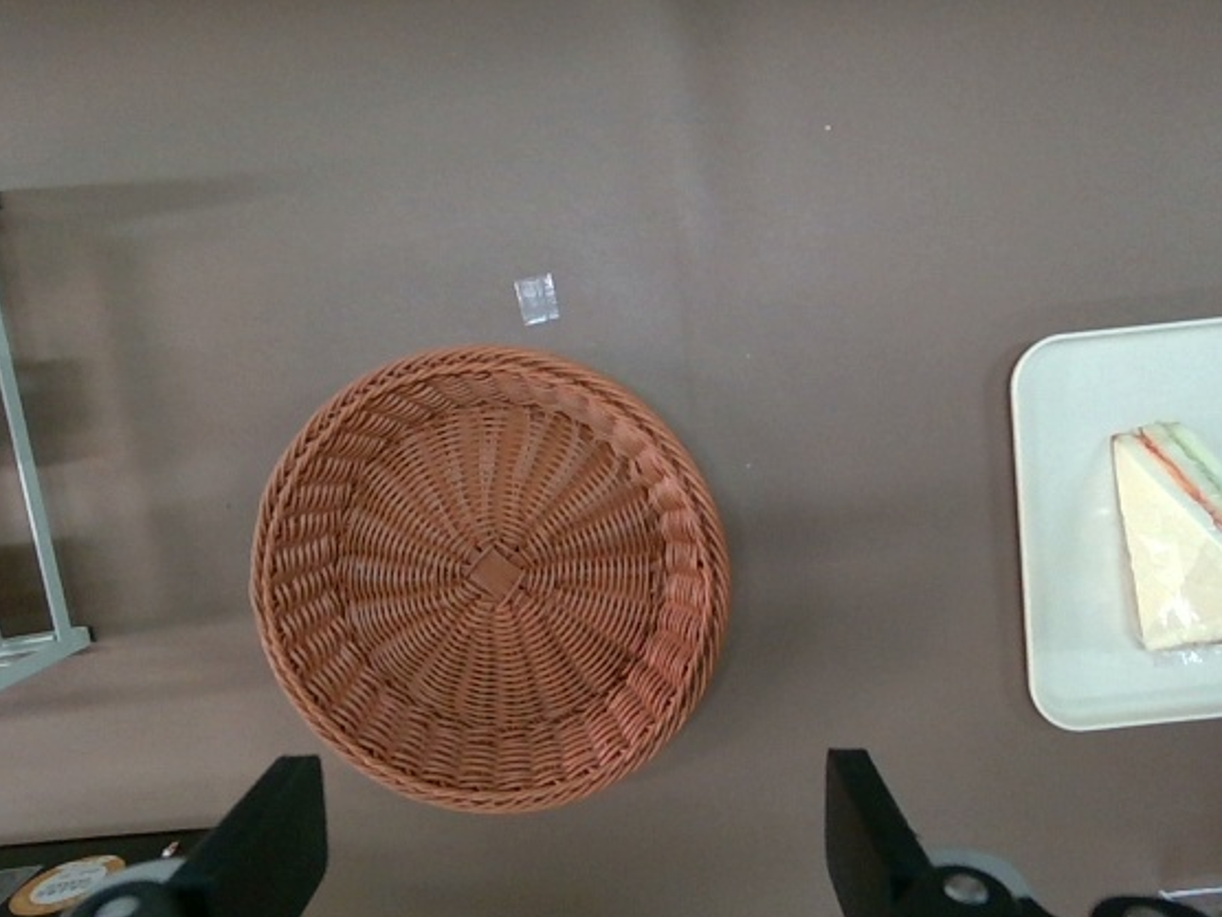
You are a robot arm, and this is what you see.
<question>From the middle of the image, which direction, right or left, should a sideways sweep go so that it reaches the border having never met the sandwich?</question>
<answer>Left.</answer>
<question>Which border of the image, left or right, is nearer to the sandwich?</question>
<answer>Right.</answer>
